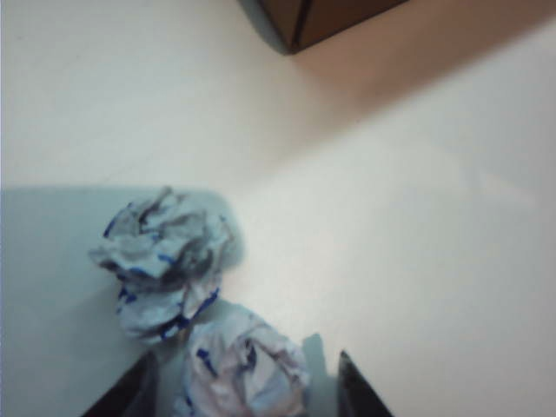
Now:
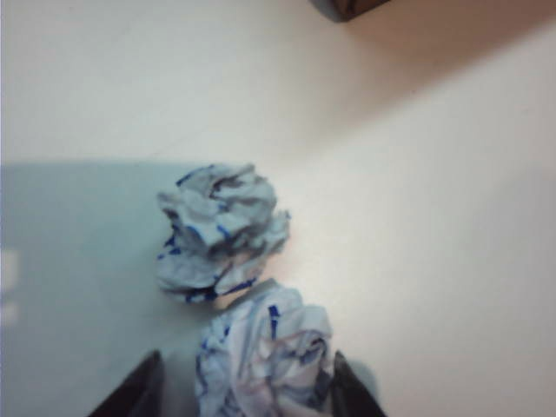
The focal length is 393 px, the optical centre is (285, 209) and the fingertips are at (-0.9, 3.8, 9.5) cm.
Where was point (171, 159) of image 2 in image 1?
[121, 184]
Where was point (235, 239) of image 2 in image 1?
[181, 260]
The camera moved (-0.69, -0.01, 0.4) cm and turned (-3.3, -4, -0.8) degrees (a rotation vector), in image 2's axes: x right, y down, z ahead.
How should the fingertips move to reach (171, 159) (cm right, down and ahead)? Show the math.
Match in image 1: (121, 184)
Lens distortion: small
Corrected for the turn = (121, 184) rotated by (3.3, 4, 0.8) degrees = (152, 160)
Shift in x = 152 - 171 = -19 px
Pixels from centre = 152 - 285 = -133 px
Depth = (focal length * move right - pixels from centre * move ahead) / shift = (393 * (-0.69) - (-133) * 0.4) / (-19) = (-271.17 - (-53.2)) / (-19) = -217.97 / (-19) = 11.5 cm
Right of the camera = (x - centre x) * depth / focal length = (171 - 285) * 11.5 / 393 = -3.3 cm
Down from the camera = (y - centre y) * depth / focal length = (159 - 209) * 11.5 / 393 = -1.5 cm
From the fingertips = (right, down, depth) - fingertips = (-3.3, -1.5, 11.5) - (-0.9, 3.8, 9.5) = (-2.4, -5.3, 2.0) cm
Between the fingers? no
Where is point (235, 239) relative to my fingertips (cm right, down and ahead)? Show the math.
Match in image 1: (181, 260)
Lens distortion: small
Corrected for the turn = (181, 260) rotated by (3.3, 4, 0.8) degrees = (210, 235)
Shift in x = 210 - 235 = -25 px
Pixels from centre = 210 - 285 = -75 px
Depth = (focal length * move right - pixels from centre * move ahead) / shift = (393 * (-0.69) - (-75) * 0.4) / (-25) = (-271.17 - (-30)) / (-25) = -241.17 / (-25) = 9.6 cm
Right of the camera = (x - centre x) * depth / focal length = (235 - 285) * 9.6 / 393 = -1.2 cm
Down from the camera = (y - centre y) * depth / focal length = (239 - 209) * 9.6 / 393 = 0.7 cm
From the fingertips = (right, down, depth) - fingertips = (-1.2, 0.7, 9.6) - (-0.9, 3.8, 9.5) = (-0.3, -3.1, 0.1) cm
Between the fingers? no
